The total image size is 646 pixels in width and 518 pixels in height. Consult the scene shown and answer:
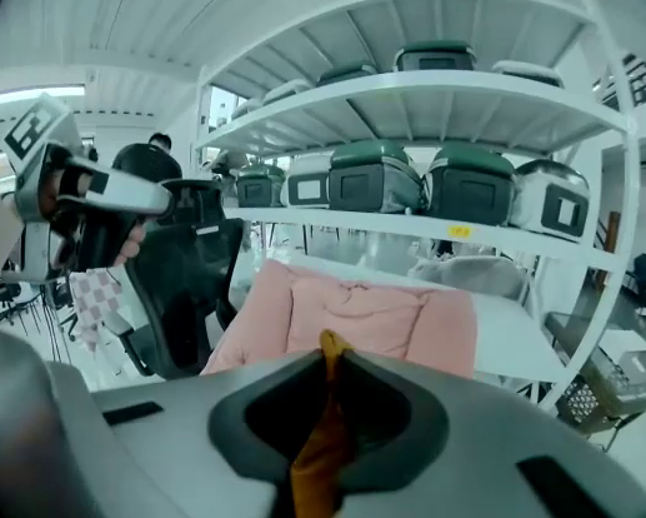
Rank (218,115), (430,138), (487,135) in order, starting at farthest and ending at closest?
(218,115) → (430,138) → (487,135)

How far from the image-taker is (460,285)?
950mm

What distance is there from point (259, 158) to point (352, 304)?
4.778ft

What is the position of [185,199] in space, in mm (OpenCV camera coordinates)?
(-439, -188, 524)

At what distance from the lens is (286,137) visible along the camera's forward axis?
1.002 m

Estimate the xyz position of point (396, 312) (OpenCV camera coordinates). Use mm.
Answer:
(189, 138, 455)

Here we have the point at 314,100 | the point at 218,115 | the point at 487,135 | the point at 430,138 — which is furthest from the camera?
the point at 218,115

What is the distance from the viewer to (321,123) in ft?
2.547

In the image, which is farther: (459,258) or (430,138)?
(459,258)

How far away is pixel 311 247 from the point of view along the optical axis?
292.4cm

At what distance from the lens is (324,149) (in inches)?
46.16

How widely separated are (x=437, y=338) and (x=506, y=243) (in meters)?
0.307

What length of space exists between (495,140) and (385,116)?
57.2cm

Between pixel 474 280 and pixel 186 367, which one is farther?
pixel 474 280

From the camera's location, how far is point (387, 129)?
2.646ft

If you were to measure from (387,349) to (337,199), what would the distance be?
545mm

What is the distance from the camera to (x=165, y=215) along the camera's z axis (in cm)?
48.6

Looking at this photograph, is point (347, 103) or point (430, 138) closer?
point (347, 103)

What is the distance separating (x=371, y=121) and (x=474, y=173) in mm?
527

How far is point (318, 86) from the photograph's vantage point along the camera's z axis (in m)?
0.682

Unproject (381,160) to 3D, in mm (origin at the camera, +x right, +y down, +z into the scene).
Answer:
(180, -308, 535)

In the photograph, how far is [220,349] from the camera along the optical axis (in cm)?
48.1

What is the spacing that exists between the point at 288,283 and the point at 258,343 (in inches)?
8.01
